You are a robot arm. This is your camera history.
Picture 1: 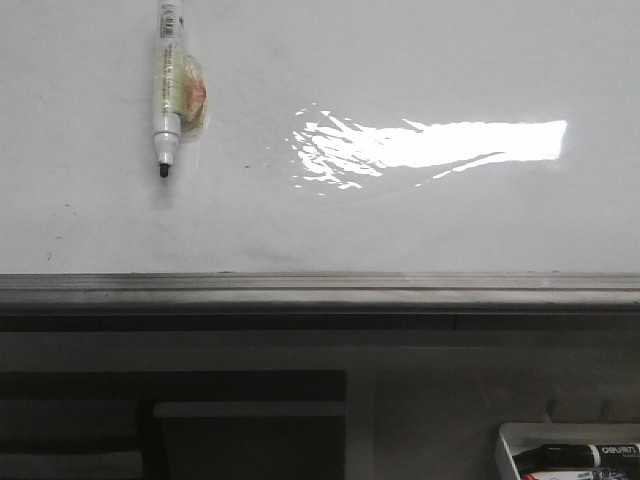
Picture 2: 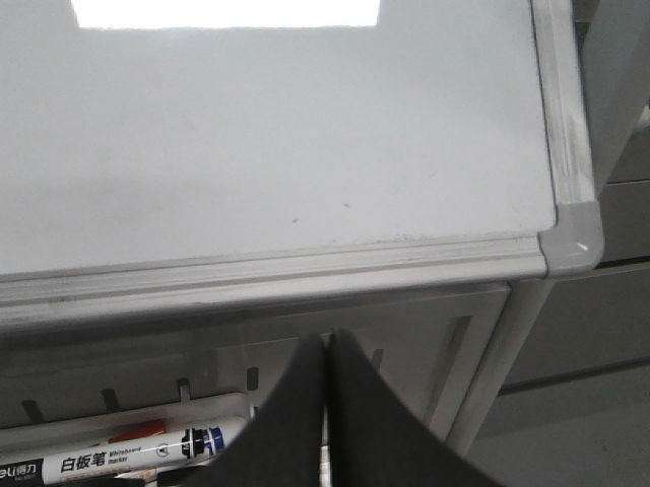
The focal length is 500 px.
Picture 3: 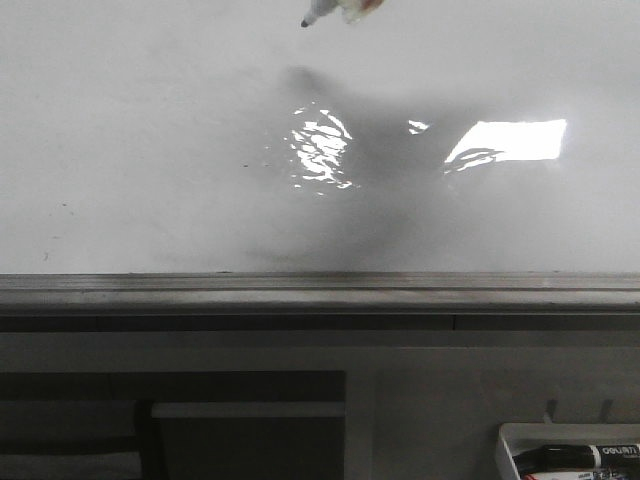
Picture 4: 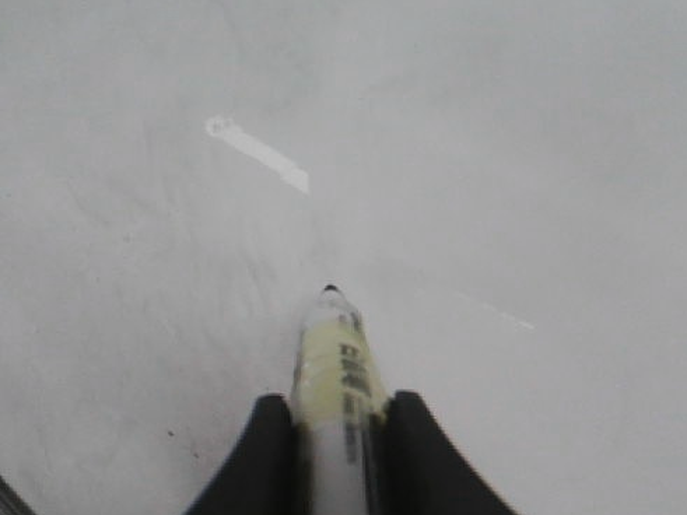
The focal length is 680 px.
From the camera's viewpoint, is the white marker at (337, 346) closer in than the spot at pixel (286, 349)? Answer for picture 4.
yes
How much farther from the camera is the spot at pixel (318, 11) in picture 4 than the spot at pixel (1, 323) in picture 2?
3.1 centimeters
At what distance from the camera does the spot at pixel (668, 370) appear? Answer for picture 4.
around 17.4 centimeters
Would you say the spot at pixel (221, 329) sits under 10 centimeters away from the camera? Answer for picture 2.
no
